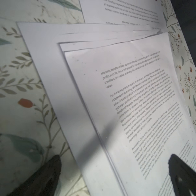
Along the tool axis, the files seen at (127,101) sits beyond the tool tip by 2.8 in.
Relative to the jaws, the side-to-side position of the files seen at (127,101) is 0.8 in right.
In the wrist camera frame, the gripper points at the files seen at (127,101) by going up.
